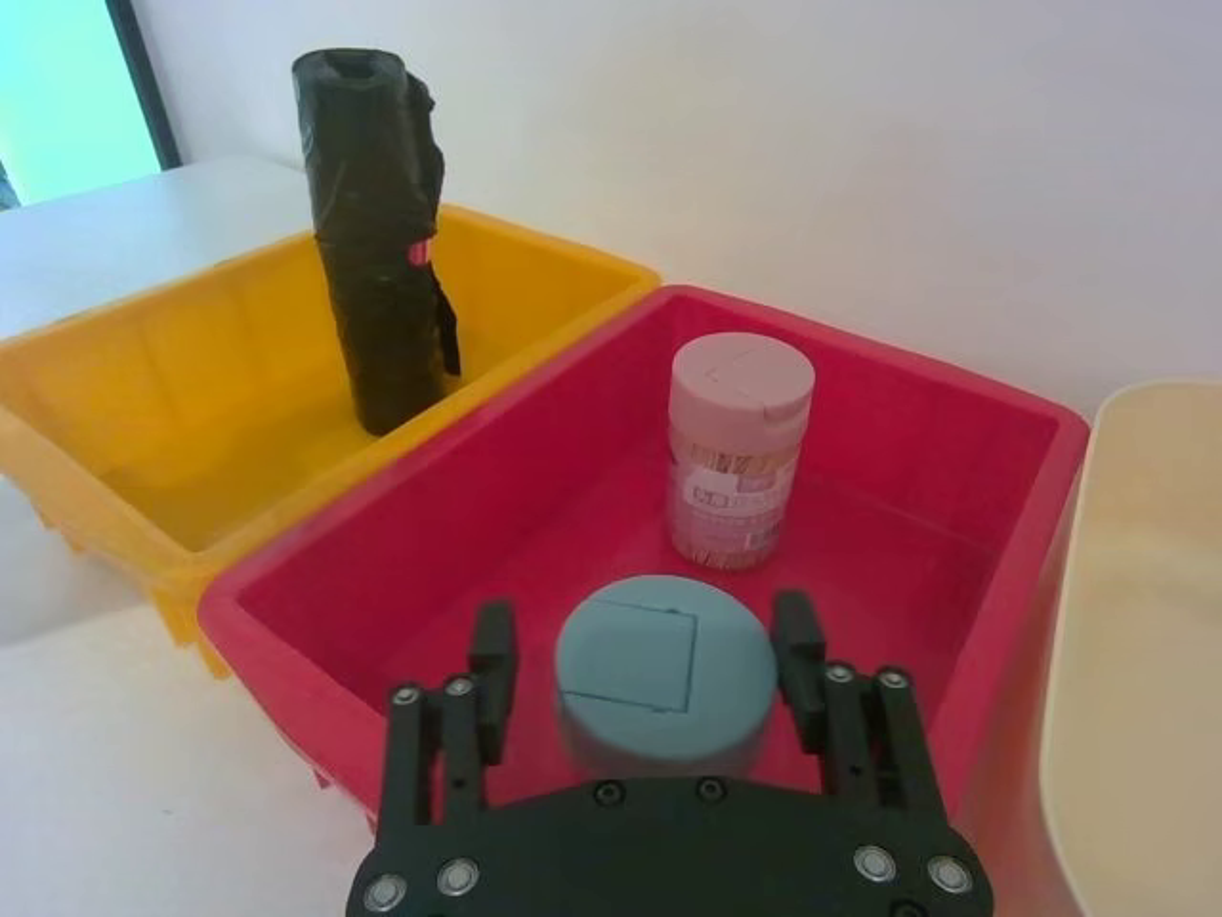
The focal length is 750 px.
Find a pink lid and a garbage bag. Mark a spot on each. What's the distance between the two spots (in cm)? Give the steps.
Pink lid: at (741, 386), depth ≈ 25.3 cm
Garbage bag: at (373, 230), depth ≈ 29.5 cm
Gap across the image ≈ 15.3 cm
Depth gap = 29.5 - 25.3 = 4.2 cm
Straight-line distance = √(gap across the image² + depth gap²) = √(15.3² + 4.2²) = 15.9 cm
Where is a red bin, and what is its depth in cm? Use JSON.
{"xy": [898, 535], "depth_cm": 30.9}
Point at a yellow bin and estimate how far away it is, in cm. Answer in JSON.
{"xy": [172, 402], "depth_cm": 34.5}
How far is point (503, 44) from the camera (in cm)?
44.5
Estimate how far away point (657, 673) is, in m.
0.160
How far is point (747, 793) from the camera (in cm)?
10.9
